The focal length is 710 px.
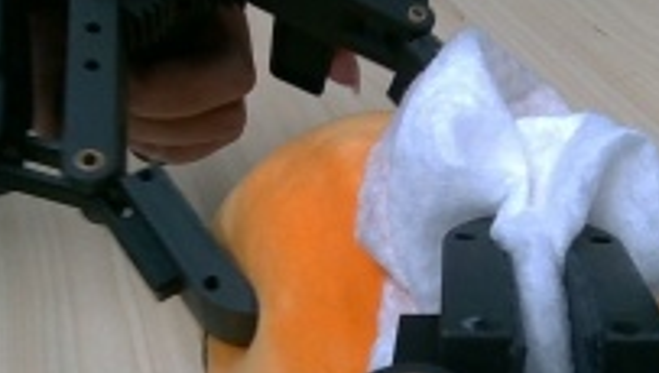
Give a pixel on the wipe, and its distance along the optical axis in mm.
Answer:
(530, 160), 91 mm

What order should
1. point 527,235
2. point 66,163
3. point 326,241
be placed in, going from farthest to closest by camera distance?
point 66,163 → point 326,241 → point 527,235

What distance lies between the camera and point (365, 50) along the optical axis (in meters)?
0.194

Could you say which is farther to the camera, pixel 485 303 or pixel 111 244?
pixel 111 244

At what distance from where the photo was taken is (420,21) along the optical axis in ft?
0.615

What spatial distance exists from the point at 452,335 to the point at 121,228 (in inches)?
3.91

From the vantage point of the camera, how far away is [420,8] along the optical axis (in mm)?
190

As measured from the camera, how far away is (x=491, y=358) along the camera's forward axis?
7.0cm

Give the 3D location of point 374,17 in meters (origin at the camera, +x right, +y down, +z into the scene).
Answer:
(0.013, -0.044, 0.187)

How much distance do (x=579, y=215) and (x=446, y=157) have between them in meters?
0.020

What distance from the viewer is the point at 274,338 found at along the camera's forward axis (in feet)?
0.357

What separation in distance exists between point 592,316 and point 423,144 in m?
0.031

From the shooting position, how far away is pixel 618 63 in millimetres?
344

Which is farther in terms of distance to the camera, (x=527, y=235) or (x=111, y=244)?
(x=111, y=244)

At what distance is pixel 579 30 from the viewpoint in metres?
0.375

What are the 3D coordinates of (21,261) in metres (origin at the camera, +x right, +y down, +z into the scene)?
(-0.124, 0.031, 0.313)

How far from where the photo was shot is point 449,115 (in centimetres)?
9.1

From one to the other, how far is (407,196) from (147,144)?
5.97 inches

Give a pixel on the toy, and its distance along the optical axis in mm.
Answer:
[303,303], 107 mm
